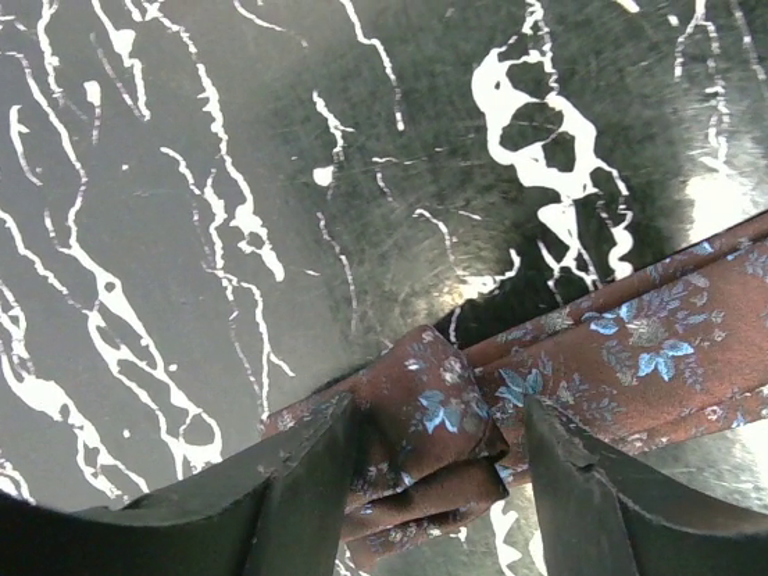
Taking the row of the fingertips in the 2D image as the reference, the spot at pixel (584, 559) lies below it.
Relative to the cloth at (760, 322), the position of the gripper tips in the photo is lower.
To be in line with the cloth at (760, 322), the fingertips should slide 2.9 in right.
